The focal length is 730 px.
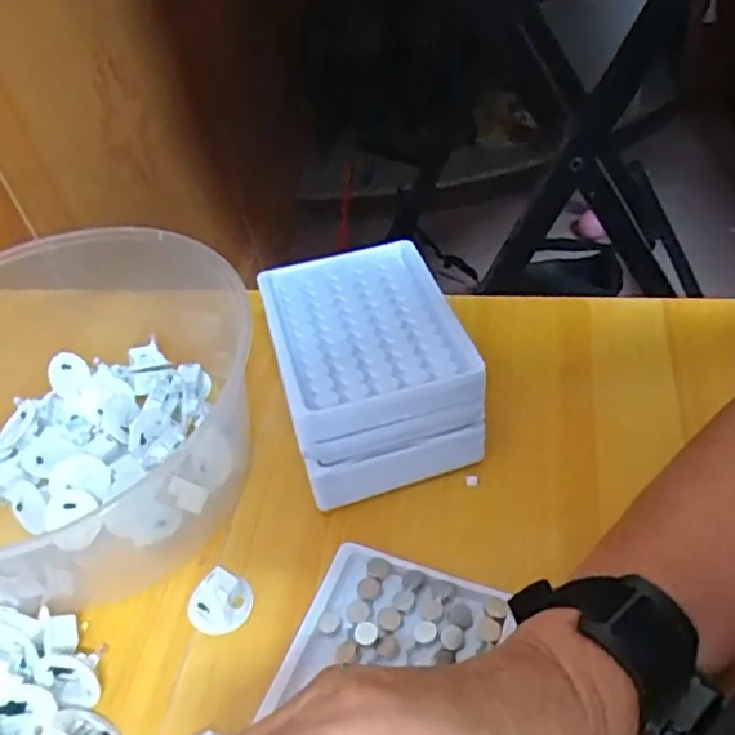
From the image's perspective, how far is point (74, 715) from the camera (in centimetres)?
33.4

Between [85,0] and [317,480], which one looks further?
[85,0]

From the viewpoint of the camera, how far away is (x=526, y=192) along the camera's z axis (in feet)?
4.521

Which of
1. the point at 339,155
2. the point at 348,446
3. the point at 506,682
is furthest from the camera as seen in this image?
the point at 339,155

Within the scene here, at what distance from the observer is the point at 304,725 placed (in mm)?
215

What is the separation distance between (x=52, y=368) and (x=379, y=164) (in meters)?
1.019

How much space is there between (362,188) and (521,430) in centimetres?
98.2

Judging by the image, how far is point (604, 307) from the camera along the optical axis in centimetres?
49.5

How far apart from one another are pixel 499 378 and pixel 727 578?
7.67 inches

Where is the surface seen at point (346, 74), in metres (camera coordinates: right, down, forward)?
(-0.036, -0.491, 1.224)

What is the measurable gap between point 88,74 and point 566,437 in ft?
1.978

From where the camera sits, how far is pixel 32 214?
65.9 centimetres

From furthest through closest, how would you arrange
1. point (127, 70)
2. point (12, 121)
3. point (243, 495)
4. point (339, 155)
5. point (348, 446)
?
point (339, 155)
point (127, 70)
point (12, 121)
point (243, 495)
point (348, 446)

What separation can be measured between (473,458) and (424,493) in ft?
0.110

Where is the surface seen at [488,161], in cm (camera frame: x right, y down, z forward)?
(22.9, -39.1, 139.0)

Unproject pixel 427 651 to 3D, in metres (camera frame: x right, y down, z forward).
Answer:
(0.028, 0.132, 0.340)

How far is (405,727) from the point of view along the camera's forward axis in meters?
0.210

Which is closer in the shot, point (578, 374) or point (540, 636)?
point (540, 636)

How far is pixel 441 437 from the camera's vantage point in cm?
38.7

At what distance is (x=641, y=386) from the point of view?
45.0 centimetres

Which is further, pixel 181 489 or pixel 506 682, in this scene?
pixel 181 489

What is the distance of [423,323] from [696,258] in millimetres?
1047

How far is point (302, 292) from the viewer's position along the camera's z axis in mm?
428
